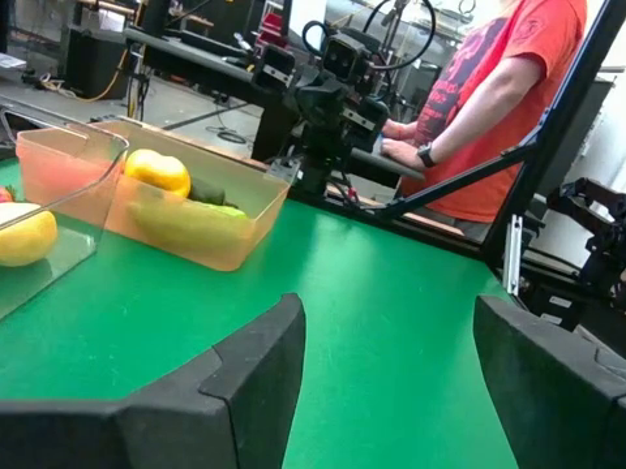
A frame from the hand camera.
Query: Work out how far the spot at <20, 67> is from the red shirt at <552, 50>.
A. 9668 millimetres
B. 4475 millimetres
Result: B.
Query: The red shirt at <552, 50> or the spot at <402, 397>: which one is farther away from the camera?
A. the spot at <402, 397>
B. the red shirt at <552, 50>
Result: B.
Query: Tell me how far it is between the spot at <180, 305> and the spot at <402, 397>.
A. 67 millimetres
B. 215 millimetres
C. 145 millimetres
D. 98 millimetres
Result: B.
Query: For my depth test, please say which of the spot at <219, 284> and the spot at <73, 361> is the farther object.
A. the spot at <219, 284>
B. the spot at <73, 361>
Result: A.
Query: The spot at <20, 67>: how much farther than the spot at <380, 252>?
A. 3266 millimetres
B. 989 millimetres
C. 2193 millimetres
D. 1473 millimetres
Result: A.
